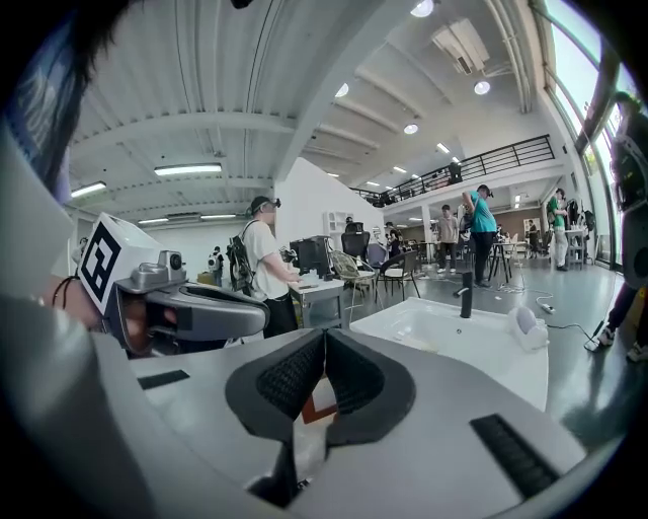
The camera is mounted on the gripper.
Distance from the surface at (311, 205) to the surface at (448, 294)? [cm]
366.0

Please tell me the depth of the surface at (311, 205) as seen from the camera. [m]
4.064

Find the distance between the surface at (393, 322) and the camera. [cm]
54.7

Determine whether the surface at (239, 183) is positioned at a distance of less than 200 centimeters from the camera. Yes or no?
No.

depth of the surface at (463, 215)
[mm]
1955

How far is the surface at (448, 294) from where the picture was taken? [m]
1.885

